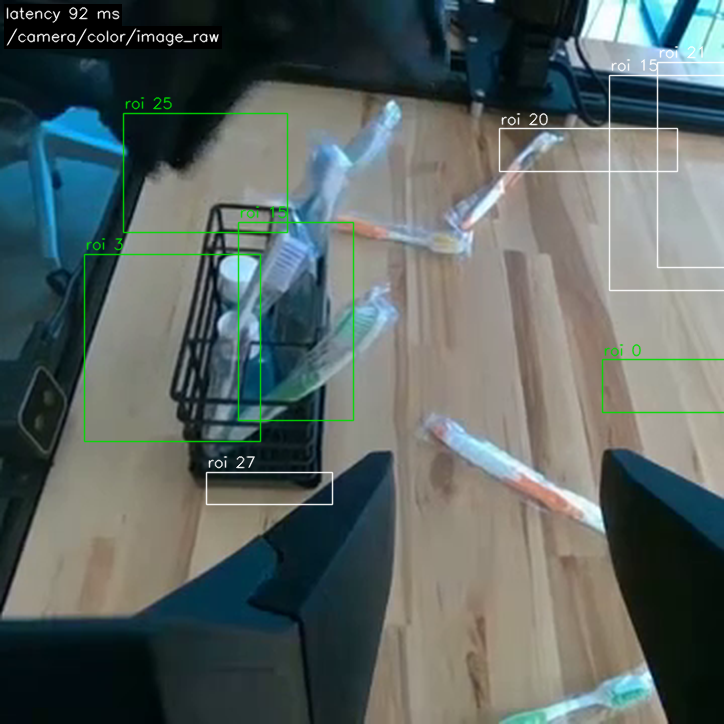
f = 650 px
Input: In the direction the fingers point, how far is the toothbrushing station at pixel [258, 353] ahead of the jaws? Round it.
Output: ~26 centimetres
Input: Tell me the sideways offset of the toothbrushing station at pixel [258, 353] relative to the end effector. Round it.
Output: Left 12 centimetres
